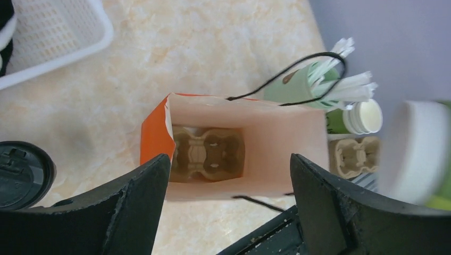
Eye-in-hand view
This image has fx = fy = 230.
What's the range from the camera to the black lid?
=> 11.2 in.
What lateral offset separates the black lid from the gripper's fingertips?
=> Left 10.0 in.
